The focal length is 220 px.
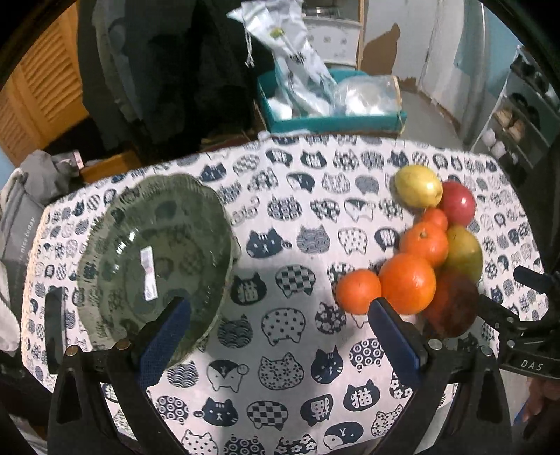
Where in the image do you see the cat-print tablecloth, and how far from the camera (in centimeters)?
[298, 385], 16.2 centimeters

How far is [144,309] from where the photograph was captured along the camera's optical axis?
0.740ft

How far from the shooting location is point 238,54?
360mm

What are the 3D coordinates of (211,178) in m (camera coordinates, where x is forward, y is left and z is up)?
(0.293, 0.097, 0.083)

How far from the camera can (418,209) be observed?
0.277 metres

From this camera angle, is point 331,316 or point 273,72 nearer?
point 331,316

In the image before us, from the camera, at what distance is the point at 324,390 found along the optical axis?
0.158m

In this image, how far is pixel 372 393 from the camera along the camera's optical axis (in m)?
0.160

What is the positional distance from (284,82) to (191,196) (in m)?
0.361

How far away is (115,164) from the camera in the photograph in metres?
0.604

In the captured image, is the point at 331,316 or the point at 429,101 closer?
the point at 331,316

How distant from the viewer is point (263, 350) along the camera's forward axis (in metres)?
0.184

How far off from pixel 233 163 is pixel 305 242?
0.163 metres

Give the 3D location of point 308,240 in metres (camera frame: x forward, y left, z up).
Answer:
(0.238, -0.033, -0.005)

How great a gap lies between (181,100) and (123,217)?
0.328 metres

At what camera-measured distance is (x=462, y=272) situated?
0.180 metres

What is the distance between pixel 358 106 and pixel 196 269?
490 millimetres

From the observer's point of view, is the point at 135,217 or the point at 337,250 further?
the point at 135,217
